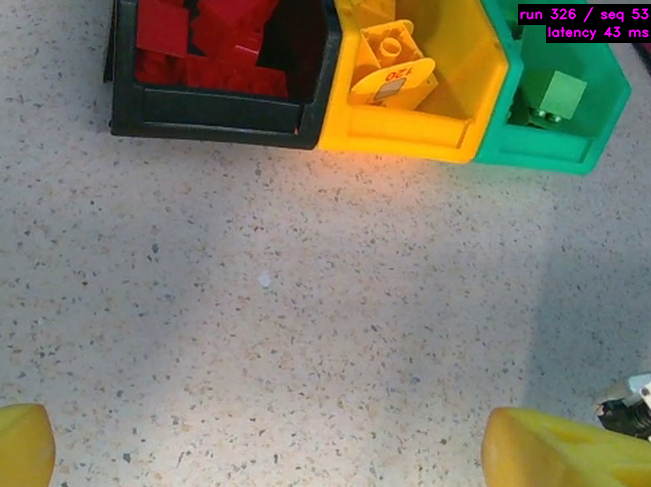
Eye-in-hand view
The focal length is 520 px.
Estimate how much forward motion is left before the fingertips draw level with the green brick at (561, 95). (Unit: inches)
12.9 in
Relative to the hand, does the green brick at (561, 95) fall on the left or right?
right
